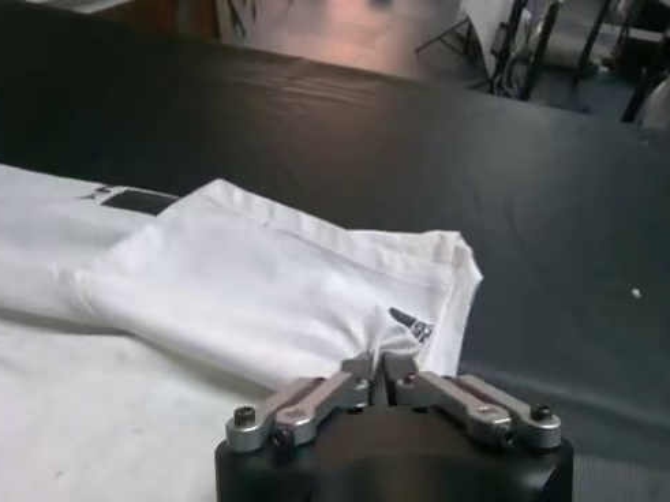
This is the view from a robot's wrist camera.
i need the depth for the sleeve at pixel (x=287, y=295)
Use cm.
About 26.1 centimetres.

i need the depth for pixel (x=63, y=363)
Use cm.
About 22.9 centimetres.

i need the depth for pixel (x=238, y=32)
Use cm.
About 331.2 centimetres.

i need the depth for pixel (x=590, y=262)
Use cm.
About 32.7 centimetres.

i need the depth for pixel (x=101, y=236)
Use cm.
About 28.8 centimetres.

